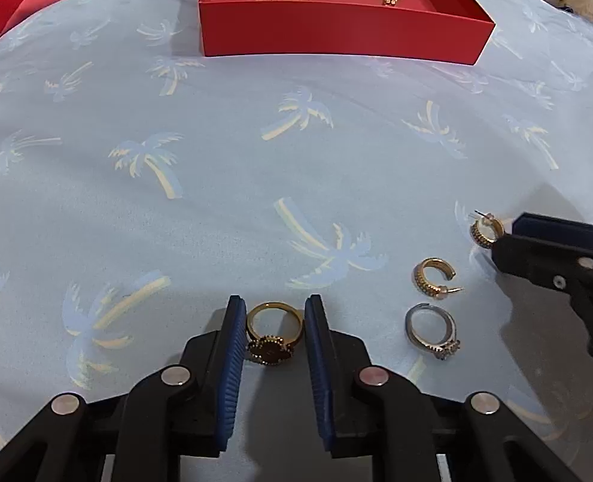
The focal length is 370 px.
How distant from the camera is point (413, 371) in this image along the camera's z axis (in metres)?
0.124

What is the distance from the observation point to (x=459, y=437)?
0.225 feet

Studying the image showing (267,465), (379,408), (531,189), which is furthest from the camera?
(531,189)

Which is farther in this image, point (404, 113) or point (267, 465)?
point (404, 113)

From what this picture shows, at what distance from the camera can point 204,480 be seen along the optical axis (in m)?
0.096

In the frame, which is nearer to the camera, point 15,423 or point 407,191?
point 15,423

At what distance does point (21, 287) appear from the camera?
12.4 cm

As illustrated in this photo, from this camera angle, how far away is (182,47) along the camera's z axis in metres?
0.252

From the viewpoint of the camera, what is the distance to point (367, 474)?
0.333 feet

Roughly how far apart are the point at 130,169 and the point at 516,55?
0.377 metres

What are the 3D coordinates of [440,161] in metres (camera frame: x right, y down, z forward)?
(0.082, -0.044, 0.194)

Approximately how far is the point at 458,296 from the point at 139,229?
0.139 meters

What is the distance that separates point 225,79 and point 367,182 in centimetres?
12.2

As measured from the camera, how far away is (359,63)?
0.834 ft

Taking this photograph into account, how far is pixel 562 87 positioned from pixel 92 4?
1.613 ft

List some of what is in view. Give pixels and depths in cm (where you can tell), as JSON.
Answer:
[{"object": "silver ring", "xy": [432, 330]}, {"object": "dark stone", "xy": [271, 333], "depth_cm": 12.8}, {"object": "gold hoop earring", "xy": [434, 278]}, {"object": "red box", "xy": [447, 34], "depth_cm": 24.8}, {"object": "sheet", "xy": [154, 181], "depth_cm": 16.6}]

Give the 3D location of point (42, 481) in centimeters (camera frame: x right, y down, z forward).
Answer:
(-4.3, 4.4, 4.3)

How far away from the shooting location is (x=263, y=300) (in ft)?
0.446
